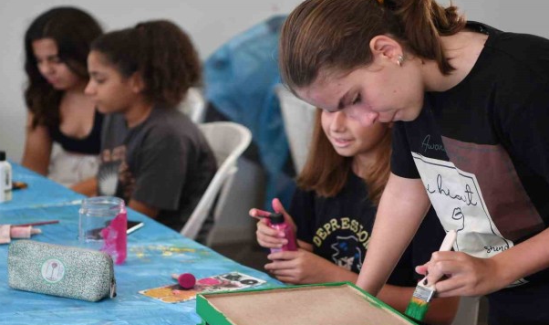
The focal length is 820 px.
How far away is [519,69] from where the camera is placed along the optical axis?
115 centimetres

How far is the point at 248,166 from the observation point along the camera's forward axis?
155 inches

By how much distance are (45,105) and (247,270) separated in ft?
5.82

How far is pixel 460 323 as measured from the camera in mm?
1712

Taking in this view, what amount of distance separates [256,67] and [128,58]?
50.3 inches

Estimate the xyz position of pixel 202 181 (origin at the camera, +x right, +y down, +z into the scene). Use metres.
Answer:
(-0.21, 0.06, 2.44)

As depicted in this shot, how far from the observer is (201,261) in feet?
5.25

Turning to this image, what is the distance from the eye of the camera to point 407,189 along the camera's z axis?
139 centimetres

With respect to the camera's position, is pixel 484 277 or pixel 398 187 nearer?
pixel 484 277

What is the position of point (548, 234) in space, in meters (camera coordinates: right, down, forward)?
(0.39, 0.10, 1.17)

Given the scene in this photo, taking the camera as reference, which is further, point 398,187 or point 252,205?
point 252,205

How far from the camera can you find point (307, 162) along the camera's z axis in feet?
6.05

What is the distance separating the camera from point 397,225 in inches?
54.7

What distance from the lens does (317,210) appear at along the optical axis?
1.86 metres

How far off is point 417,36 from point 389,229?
0.36m

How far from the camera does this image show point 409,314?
1.09 m

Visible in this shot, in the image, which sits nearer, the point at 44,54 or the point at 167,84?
the point at 167,84

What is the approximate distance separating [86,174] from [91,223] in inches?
53.5

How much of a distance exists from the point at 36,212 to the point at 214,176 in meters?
0.57

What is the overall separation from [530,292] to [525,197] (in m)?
0.18

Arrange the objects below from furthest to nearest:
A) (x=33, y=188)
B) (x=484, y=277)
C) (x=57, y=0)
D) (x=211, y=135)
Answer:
(x=57, y=0)
(x=211, y=135)
(x=33, y=188)
(x=484, y=277)

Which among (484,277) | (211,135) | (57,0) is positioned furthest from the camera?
(57,0)

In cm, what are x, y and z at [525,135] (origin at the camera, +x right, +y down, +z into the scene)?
(35, -4, 114)
